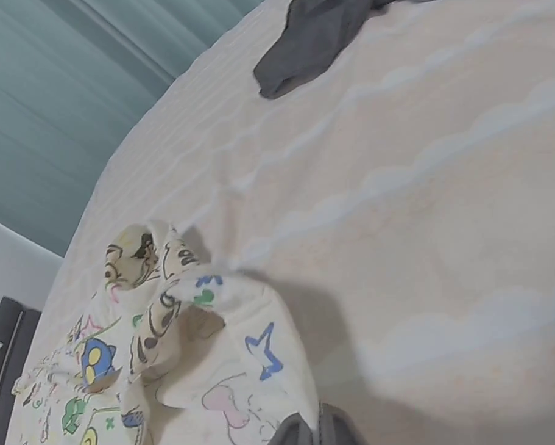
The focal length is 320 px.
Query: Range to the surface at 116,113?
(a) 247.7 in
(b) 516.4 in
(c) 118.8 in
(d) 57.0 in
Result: d
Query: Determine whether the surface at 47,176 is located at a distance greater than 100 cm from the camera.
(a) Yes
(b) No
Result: a
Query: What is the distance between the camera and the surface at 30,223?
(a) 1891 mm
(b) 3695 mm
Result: a
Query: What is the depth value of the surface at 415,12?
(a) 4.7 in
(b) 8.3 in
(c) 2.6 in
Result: b
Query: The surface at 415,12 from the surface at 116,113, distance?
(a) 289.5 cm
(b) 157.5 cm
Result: b
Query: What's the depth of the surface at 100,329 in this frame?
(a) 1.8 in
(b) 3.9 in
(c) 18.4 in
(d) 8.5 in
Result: d
